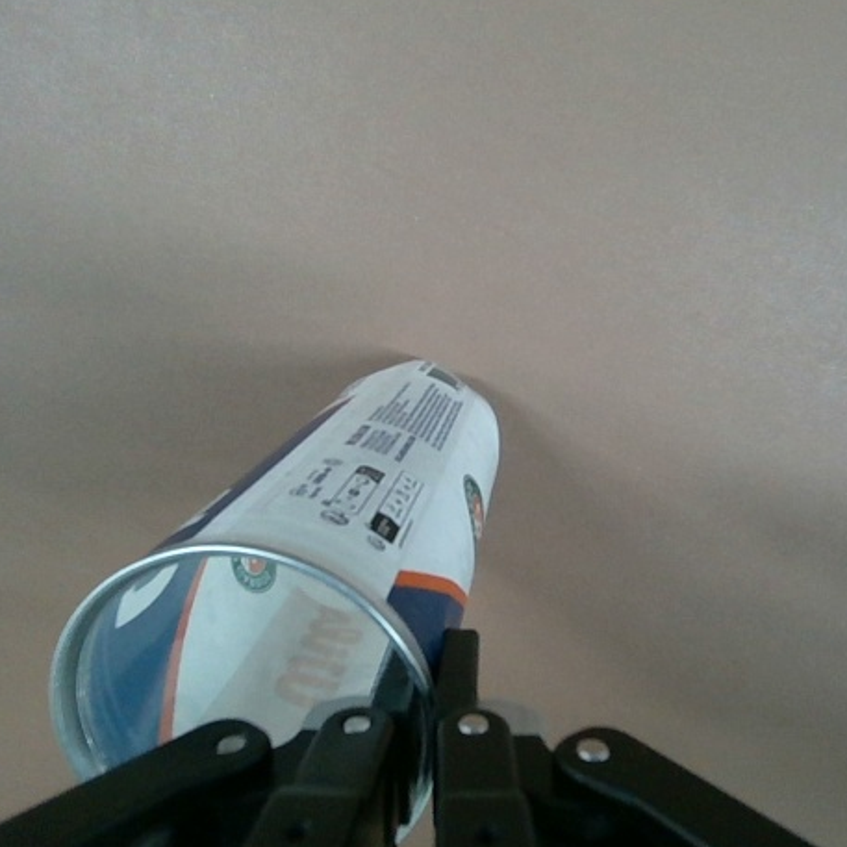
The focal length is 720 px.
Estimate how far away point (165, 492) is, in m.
0.35
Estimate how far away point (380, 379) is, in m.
0.27
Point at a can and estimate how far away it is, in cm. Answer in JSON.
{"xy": [303, 597], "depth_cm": 20.4}
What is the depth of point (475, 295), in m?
0.33
